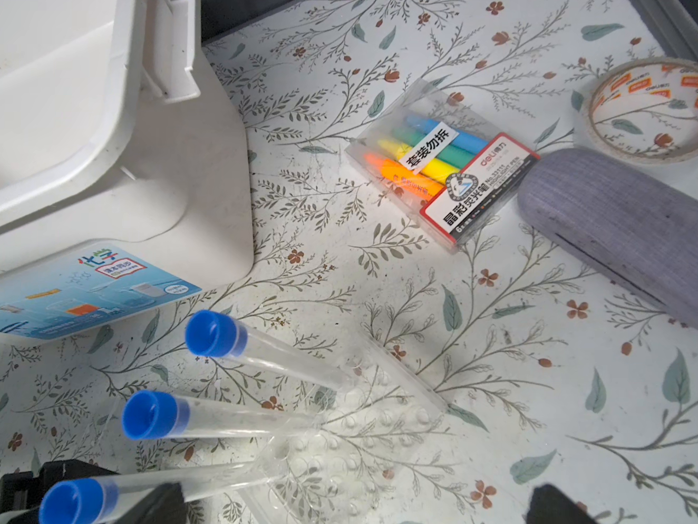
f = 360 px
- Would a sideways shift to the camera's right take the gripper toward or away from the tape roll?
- toward
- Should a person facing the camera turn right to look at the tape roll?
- no
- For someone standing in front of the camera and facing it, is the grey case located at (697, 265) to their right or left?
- left
